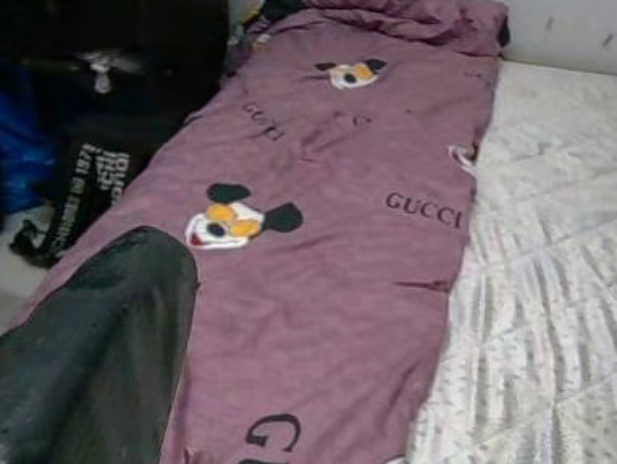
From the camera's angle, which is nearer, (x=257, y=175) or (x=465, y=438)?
(x=465, y=438)

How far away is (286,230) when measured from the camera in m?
0.769

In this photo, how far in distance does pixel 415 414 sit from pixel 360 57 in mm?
774

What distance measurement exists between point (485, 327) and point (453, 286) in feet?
0.221

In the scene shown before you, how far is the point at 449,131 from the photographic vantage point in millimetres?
964

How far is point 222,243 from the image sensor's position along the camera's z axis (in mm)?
752

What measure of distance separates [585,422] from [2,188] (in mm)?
1222

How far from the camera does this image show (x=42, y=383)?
0.063 meters

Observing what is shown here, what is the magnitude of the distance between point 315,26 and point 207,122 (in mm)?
411

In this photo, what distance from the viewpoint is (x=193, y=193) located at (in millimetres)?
835

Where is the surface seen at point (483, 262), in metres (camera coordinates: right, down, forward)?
(0.203, 0.036, 0.748)

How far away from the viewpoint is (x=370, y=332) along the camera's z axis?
0.626 m

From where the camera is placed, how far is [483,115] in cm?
103.4

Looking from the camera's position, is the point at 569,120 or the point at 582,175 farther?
the point at 569,120

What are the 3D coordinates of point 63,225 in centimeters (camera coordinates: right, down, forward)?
(-43.8, -1.1, 122.4)

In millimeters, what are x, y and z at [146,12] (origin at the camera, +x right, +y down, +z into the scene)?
(-263, -359, 1102)

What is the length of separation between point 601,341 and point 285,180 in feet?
1.405

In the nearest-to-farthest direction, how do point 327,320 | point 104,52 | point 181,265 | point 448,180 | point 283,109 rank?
point 181,265
point 327,320
point 448,180
point 283,109
point 104,52

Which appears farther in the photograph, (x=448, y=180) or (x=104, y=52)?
(x=104, y=52)

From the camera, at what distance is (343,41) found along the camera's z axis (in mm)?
1227

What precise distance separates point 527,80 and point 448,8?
0.659 ft

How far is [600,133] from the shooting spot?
1045 millimetres

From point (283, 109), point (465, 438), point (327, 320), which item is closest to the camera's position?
point (465, 438)
